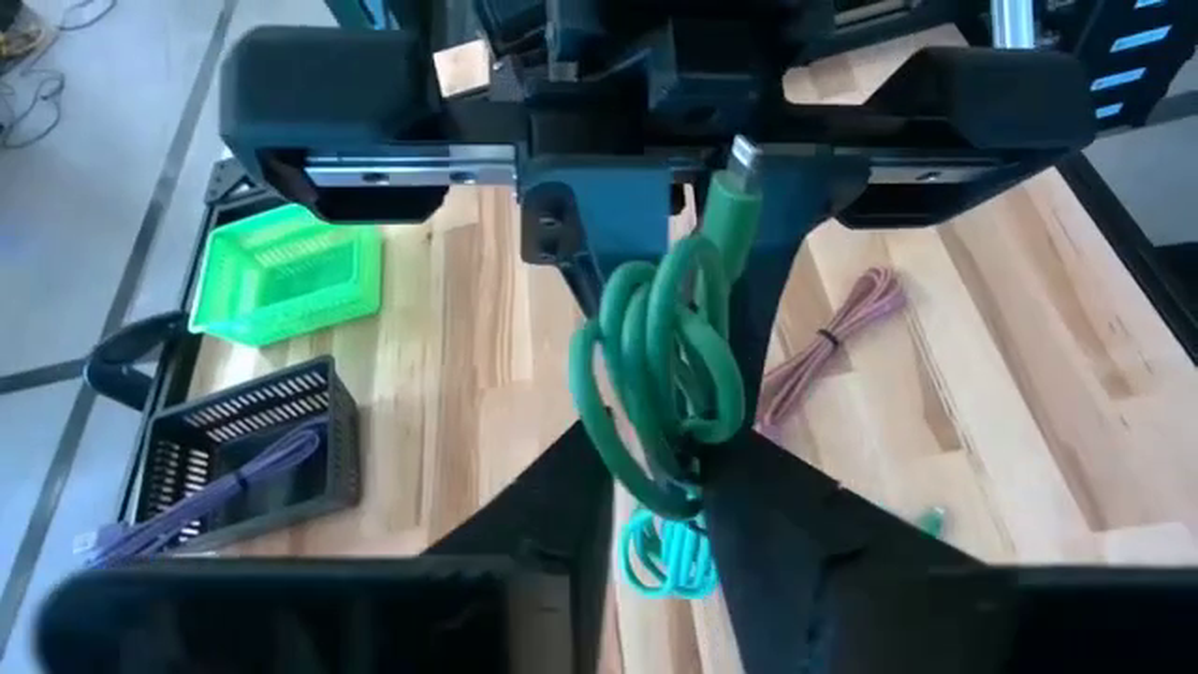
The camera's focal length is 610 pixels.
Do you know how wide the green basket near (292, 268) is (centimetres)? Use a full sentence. The green basket near (292, 268) has a width of 15.9 centimetres.
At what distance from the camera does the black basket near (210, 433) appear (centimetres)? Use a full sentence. Looking through the camera, the black basket near (210, 433) is about 47.7 centimetres away.
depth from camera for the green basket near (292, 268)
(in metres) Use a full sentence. The z-distance from the camera to the green basket near (292, 268) is 0.573 metres.
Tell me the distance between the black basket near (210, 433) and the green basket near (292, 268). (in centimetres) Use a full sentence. The black basket near (210, 433) and the green basket near (292, 268) sit about 17.2 centimetres from each other.
